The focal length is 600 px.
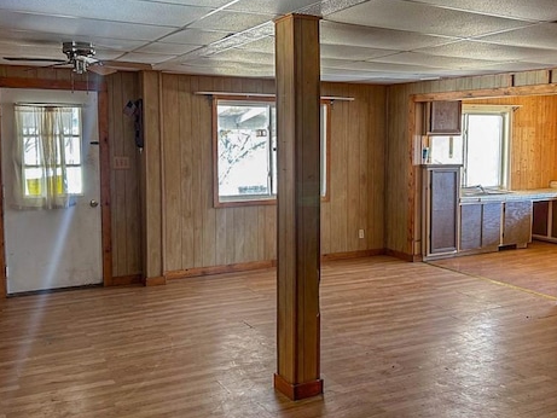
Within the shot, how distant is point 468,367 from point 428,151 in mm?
3937

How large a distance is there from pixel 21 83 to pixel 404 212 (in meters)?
4.67

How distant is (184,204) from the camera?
21.8ft

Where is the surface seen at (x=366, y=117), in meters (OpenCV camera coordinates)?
(1.15, -1.19, 7.70)

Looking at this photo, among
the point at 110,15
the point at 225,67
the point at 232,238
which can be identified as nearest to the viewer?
the point at 110,15

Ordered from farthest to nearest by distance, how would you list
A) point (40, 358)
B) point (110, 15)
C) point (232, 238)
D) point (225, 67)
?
1. point (232, 238)
2. point (225, 67)
3. point (40, 358)
4. point (110, 15)

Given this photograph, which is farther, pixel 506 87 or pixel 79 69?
pixel 506 87

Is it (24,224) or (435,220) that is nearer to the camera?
(24,224)

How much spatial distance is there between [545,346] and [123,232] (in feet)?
13.7

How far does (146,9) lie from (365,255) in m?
5.32

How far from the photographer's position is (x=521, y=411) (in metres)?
3.44

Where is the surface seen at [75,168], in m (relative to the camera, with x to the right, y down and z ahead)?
(-2.06, -0.41, 6.07)

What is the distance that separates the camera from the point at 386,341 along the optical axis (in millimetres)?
4637

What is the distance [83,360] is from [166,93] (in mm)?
3142

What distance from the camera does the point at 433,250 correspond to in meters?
7.63

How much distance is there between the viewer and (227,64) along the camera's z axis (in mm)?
5572

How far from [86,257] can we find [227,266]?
1.59 meters

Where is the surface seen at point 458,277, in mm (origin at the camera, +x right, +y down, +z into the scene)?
(2045, 774, 6760)

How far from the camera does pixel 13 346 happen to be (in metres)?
4.58

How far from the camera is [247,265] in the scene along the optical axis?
707 cm

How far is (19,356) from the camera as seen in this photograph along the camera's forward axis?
4355mm

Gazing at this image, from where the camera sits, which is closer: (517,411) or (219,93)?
(517,411)

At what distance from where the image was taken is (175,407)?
3524 millimetres
